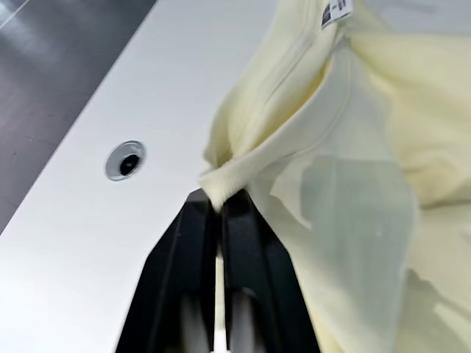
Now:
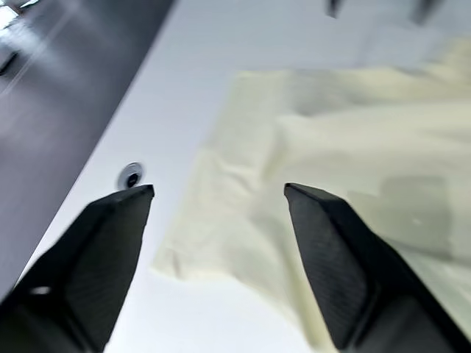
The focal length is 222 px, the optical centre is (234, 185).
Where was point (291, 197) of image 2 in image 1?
on the gripper
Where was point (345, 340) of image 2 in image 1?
on the gripper
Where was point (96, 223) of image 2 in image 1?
on the gripper
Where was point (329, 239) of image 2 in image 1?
on the gripper
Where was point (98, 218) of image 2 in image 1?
on the gripper
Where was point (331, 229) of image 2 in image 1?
on the gripper
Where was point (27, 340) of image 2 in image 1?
on the gripper
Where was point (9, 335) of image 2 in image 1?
on the gripper
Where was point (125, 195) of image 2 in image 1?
on the gripper
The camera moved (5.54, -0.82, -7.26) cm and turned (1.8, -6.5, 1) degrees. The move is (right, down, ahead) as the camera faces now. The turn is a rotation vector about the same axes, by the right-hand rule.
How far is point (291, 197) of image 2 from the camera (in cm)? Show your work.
In image 1: it moves with the camera, so can't triangulate
Depth by eye ~ 9.7 cm
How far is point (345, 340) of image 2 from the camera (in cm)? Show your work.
In image 1: it moves with the camera, so can't triangulate
Depth by eye ~ 6.0 cm
